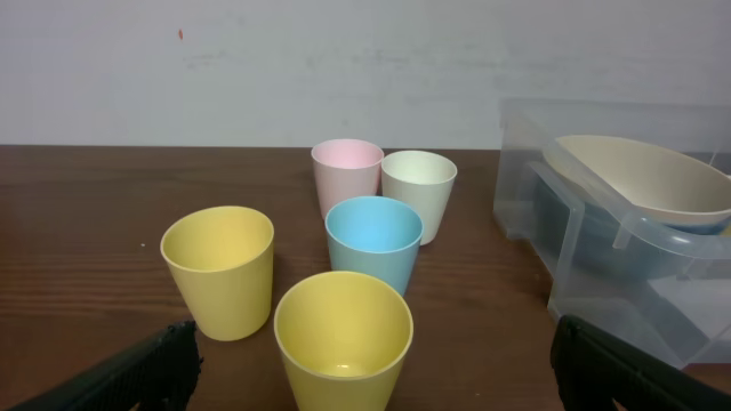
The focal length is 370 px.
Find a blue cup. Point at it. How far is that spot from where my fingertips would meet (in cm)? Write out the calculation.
Where the fingertips would meet: at (365, 337), depth ≈ 9.5 cm
Blue cup: at (374, 226), depth ≈ 32.2 cm
Forward = object depth - fingertip depth = 32.2 - 9.5 = 22.7 cm
Right of the fingertips ≈ 0.5 cm
Down from the fingertips ≈ -1.6 cm
Distance = sqrt(forward^2 + right^2 + down^2) = sqrt(22.7^2 + 0.5^2 + (-1.6)^2) = 22.8 cm
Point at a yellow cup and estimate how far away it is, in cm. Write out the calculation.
Pixel: (217, 246)
Opposite edges: (217, 207), (217, 339)
Size in pixels = 339 - 207 = 132 px
Physical size ≈ 10.0 cm
Depth = focal length * physical size / size in pixels = 370 * 10.0 / 132 = 28.0 cm
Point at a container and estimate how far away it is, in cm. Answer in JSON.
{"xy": [641, 273], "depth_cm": 23.7}
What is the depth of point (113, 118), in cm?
55.4
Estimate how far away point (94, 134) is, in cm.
56.6
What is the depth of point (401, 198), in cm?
35.4
